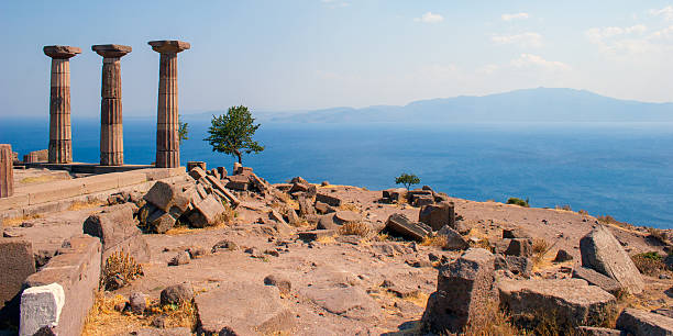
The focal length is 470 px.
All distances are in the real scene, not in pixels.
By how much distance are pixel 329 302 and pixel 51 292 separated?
4.44 meters

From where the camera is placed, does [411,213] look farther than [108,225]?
Yes

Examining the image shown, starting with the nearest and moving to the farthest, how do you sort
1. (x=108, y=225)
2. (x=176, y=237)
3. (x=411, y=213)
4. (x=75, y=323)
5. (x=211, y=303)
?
(x=75, y=323) → (x=211, y=303) → (x=108, y=225) → (x=176, y=237) → (x=411, y=213)

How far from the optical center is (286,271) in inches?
399

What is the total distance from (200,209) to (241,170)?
13.4m

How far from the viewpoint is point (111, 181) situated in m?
18.3

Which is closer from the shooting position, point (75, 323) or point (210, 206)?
point (75, 323)

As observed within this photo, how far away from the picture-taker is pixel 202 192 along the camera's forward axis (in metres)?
15.4

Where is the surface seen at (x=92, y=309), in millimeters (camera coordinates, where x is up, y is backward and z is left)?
(-2064, -6832, 3558)

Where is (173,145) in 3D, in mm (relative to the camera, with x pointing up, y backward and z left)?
(1099, -22812, 7965)

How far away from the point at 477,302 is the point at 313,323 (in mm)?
2507

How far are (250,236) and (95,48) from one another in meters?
14.3

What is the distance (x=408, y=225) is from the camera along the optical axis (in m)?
14.9

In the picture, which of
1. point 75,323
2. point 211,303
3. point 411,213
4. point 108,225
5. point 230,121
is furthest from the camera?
point 230,121

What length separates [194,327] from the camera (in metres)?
6.64

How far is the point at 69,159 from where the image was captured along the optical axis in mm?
24562

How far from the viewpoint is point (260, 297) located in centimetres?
743

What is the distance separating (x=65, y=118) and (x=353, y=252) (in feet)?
63.2

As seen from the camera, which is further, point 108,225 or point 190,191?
point 190,191

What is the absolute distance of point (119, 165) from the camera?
23.4m

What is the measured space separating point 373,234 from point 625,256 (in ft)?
23.2

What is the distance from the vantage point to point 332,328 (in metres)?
7.18

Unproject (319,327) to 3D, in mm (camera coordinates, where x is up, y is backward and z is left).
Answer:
(-2441, -7137, 260)
